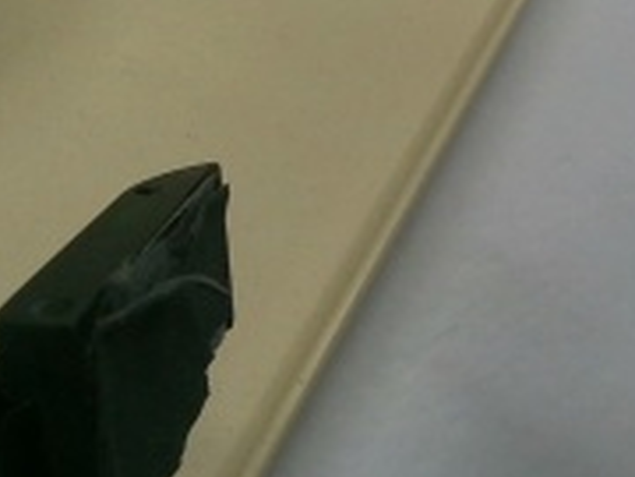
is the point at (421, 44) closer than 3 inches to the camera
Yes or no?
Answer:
No
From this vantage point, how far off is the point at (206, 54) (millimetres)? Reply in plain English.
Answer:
Looking through the camera, the point at (206, 54) is about 194 millimetres away.
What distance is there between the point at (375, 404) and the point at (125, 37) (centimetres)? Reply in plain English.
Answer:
The distance separating the point at (375, 404) and the point at (125, 37) is roughly 11.1 centimetres.
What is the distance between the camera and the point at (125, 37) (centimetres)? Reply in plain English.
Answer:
The point at (125, 37) appears at a camera distance of 19.8 centimetres.
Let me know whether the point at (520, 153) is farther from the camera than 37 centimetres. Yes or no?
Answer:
No
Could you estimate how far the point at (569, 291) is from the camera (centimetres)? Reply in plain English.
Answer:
The camera sees the point at (569, 291) at a depth of 16.2 centimetres.
